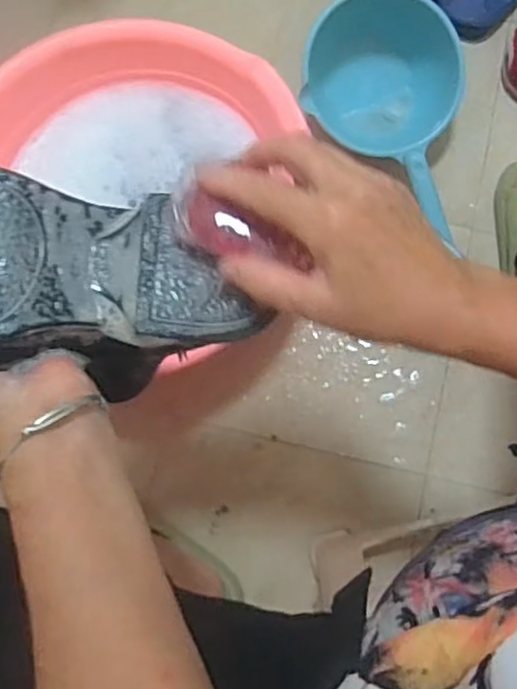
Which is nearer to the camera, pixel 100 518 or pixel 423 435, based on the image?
pixel 100 518

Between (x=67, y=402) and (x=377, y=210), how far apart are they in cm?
17.7

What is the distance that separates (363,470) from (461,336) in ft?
1.62

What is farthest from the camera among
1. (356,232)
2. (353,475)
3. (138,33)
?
(353,475)

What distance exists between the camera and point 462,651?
9.68 inches

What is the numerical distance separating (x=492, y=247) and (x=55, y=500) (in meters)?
0.62

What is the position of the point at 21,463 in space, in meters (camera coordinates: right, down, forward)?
(-0.105, 0.052, 0.328)

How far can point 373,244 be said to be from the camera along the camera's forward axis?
0.31m

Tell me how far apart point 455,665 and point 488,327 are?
14.1 centimetres

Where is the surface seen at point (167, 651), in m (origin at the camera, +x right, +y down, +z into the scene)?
(-0.038, 0.135, 0.322)

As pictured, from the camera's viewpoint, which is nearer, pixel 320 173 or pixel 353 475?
pixel 320 173

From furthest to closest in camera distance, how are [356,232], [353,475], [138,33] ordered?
[353,475] > [138,33] > [356,232]

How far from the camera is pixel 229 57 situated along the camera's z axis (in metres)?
0.69

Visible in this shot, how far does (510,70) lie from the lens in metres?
0.81

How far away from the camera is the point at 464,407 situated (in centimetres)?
76.3

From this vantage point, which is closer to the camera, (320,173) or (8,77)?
(320,173)

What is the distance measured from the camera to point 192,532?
2.568 feet

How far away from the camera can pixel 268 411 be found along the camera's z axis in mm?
795

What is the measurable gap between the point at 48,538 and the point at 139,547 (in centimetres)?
4.1

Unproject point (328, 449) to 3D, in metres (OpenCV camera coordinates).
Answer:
(0.084, 0.119, 0.787)

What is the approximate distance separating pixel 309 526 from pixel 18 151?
0.52 metres

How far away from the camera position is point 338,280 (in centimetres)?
31.1

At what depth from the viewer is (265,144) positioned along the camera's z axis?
34.2 cm
